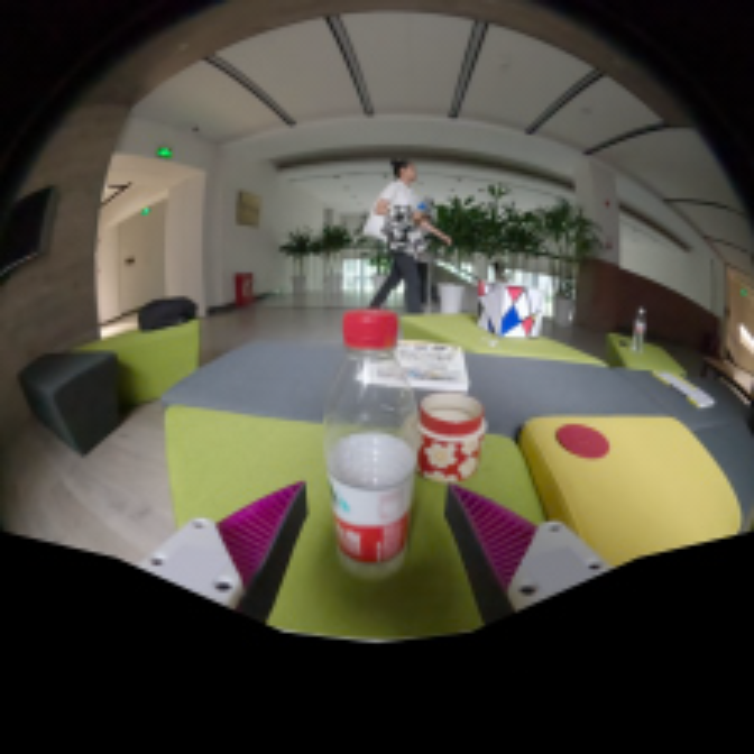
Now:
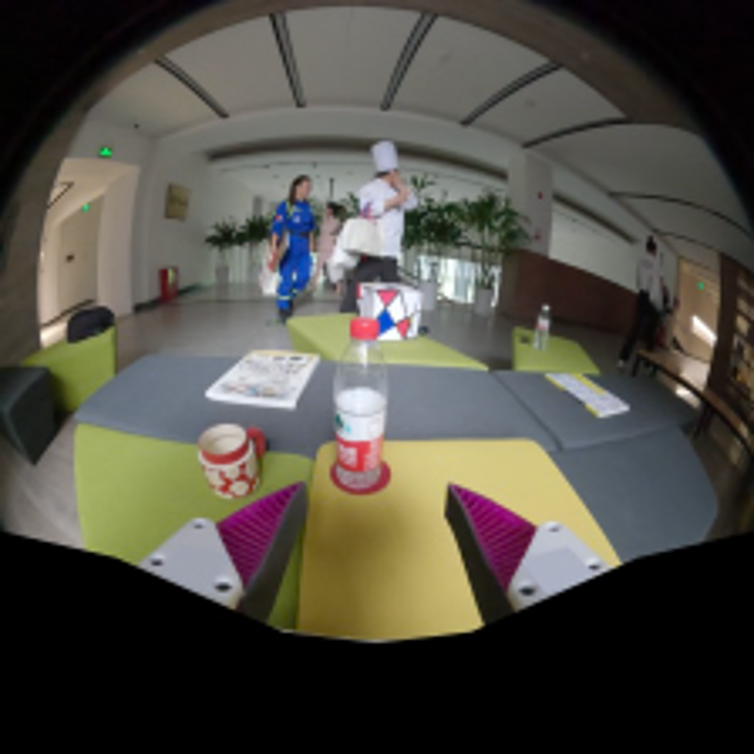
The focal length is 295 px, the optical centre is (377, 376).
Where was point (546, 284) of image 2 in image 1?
[619, 295]
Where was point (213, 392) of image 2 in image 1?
[366, 373]
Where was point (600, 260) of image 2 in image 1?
[662, 270]
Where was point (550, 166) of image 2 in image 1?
[611, 174]
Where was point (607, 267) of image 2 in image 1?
[668, 277]
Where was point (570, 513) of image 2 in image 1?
[711, 468]
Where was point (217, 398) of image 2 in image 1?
[372, 380]
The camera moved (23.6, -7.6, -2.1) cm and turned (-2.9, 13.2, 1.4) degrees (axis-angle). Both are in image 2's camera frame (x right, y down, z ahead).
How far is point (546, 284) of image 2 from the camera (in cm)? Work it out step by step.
Match in image 1: (619, 295)
Lens distortion: too large to triangulate
Depth by eye ≈ 426.7 cm
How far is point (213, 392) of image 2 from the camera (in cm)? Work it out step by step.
Match in image 1: (366, 373)
Lens distortion: too large to triangulate
Depth by eye ≈ 65.8 cm
